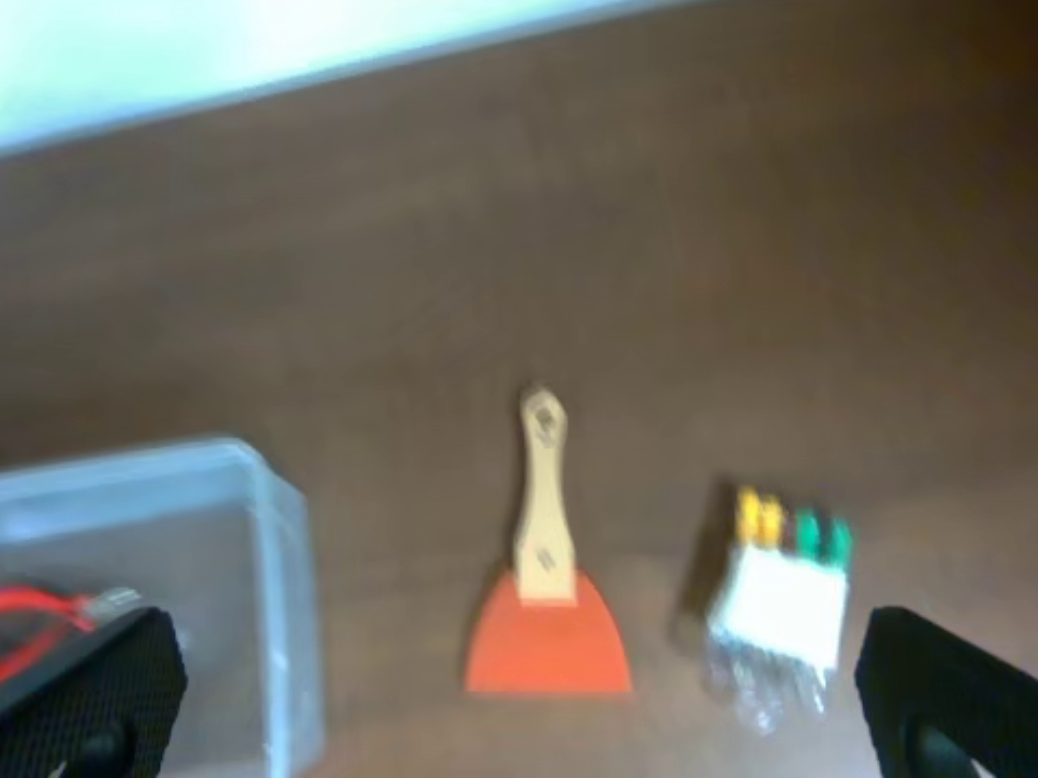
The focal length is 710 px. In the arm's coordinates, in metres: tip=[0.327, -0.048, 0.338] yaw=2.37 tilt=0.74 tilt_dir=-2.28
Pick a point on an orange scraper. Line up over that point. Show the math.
Orange scraper: at (547, 651)
Spot straight below the gripper: (545, 619)
Gap right in the image ≈ 0.000 m
Gap up in the image ≈ -0.018 m
Image right, in the arm's axes = (cos(yaw), sin(yaw)) = (cos(2.37), sin(2.37)) = (-0.717, 0.697)
Image up, in the arm's axes = (-sin(yaw), cos(yaw)) = (-0.697, -0.717)
Move = gap right × image right + gap up × image up = 0.000 × (-0.717, 0.697) + (-0.018) × (-0.697, -0.717) = (0.013, 0.013) m
Goal = tip + move = (0.327, -0.048) + (0.013, 0.013) = (0.340, -0.035) m
Distance to move = √(0.013² + 0.013²) = 0.018 m
Lined up before the move (within 0.02 m)? 0.018 < 0.02, so yes
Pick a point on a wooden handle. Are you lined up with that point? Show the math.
Wooden handle: at (547, 573)
Spot straight below the gripper: (545, 619)
Gap right in the image ≈ 0.001 m
Gap up in the image ≈ 0.026 m
Image right, in the arm's axes = (cos(yaw), sin(yaw)) = (cos(2.37), sin(2.37)) = (-0.717, 0.697)
Image up, in the arm's axes = (-sin(yaw), cos(yaw)) = (-0.697, -0.717)
Move = gap right × image right + gap up × image up = 0.001 × (-0.717, 0.697) + 0.026 × (-0.697, -0.717) = (-0.019, -0.018) m
Goal = tip + move = (0.327, -0.048) + (-0.019, -0.018) = (0.308, -0.066) m
Distance to move = √((-0.019)² + (-0.018)²) = 0.026 m
Lined up (within 0.02 m)? 0.026 ≥ 0.02, so no
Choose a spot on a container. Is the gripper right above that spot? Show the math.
Container: at (176, 521)
Spot straight below the gripper: (545, 619)
Gap right in the image ≈ -0.244 m
Gap up in the image ≈ 0.060 m
Image right, in the arm's axes = (cos(yaw), sin(yaw)) = (cos(2.37), sin(2.37)) = (-0.717, 0.697)
Image up, in the arm's axes = (-sin(yaw), cos(yaw)) = (-0.697, -0.717)
Move = gap right × image right + gap up × image up = -0.244 × (-0.717, 0.697) + 0.060 × (-0.697, -0.717) = (0.133, -0.213) m
Goal = tip + move = (0.327, -0.048) + (0.133, -0.213) = (0.460, -0.261) m
Distance to move = √(0.133² + (-0.213)²) = 0.251 m
Lined up (within 0.02 m)? 0.251 ≥ 0.02, so no
